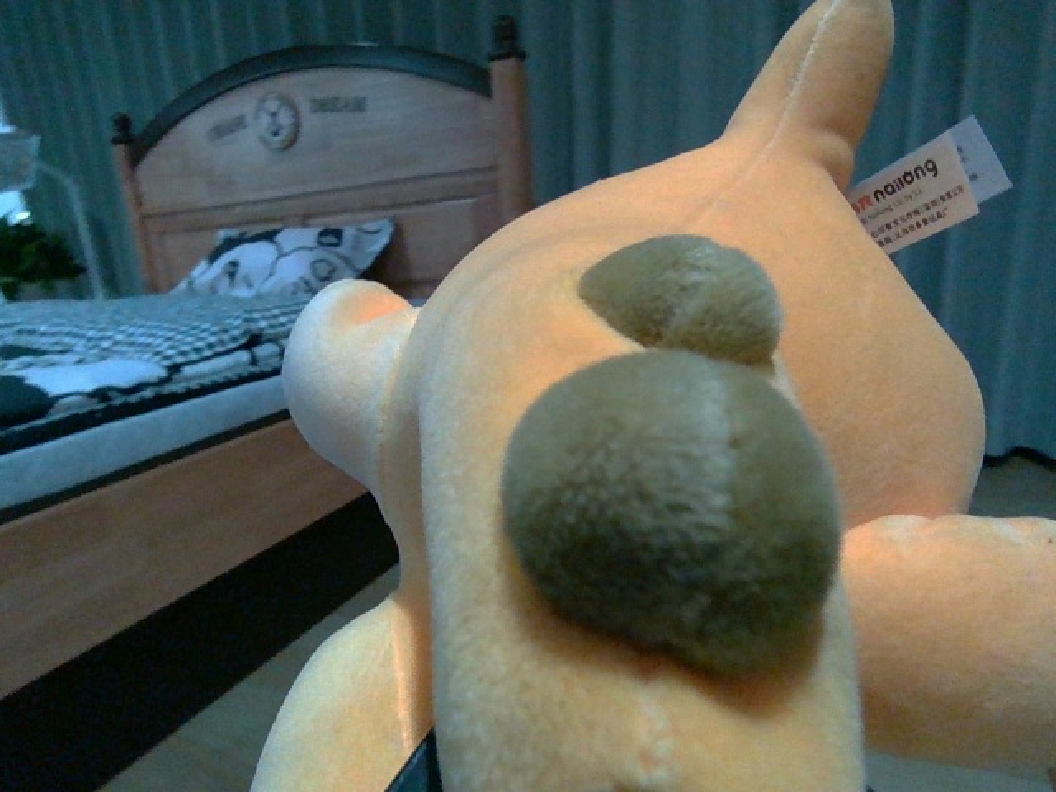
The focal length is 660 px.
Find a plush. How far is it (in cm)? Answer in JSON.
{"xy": [665, 446], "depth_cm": 5.3}
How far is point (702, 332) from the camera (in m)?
0.07
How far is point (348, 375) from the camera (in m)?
0.14
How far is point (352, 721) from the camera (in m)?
0.11
